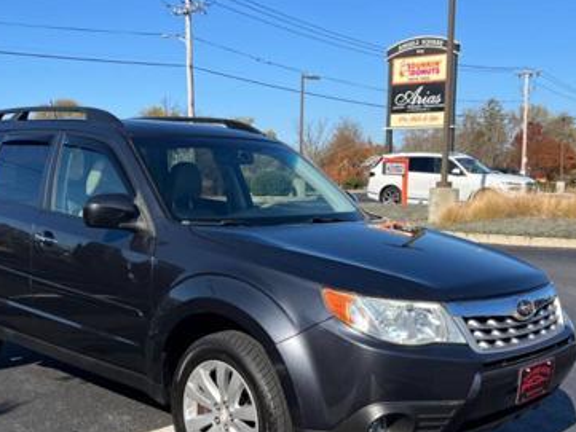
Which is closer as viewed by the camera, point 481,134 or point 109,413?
point 109,413

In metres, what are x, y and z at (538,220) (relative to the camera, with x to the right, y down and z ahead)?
(5.70, 0.12, 16.74)

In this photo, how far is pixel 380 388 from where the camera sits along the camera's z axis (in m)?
2.92

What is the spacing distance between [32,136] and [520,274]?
3200mm

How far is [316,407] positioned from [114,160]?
1.94 meters

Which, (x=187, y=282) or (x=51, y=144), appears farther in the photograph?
(x=51, y=144)

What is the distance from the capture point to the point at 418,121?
996 inches

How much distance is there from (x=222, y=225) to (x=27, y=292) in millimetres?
1521

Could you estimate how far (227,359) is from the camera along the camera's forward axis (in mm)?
3293

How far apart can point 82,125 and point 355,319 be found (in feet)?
7.71

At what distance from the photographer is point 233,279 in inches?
130

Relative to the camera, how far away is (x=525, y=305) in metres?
3.39

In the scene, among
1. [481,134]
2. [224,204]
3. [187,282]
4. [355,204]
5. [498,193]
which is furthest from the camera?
[481,134]

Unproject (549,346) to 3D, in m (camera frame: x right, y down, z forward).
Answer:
(1.24, 0.62, 3.45)

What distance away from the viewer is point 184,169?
4.14 meters

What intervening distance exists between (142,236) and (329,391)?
1368 millimetres

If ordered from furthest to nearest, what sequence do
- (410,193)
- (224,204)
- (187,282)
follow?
1. (410,193)
2. (224,204)
3. (187,282)

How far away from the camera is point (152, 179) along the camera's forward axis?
3947mm

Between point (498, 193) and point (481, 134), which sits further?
point (481, 134)

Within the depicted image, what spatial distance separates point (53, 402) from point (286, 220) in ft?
6.52

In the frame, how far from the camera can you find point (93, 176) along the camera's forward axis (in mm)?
4239

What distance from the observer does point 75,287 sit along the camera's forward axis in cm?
410

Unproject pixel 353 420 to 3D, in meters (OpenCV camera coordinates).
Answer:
(0.27, 0.83, 2.94)
